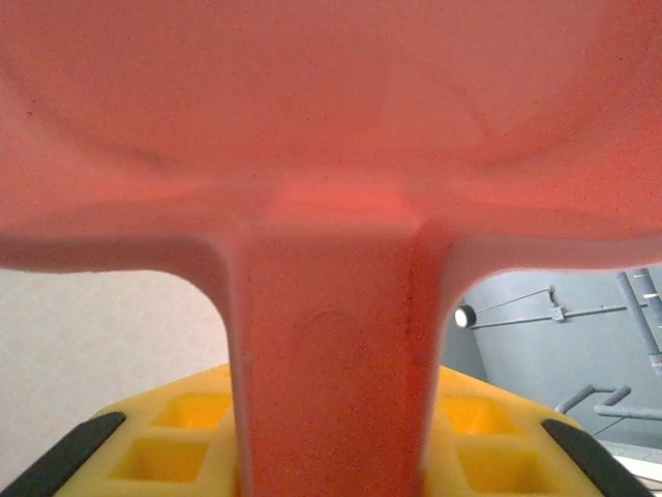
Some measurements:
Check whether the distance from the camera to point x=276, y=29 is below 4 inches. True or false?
True.
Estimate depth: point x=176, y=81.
2.7 inches.
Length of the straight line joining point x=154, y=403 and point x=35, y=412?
33.5 inches.
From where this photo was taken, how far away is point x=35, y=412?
27.9 inches.
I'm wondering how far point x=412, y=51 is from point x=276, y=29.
0.9 inches.
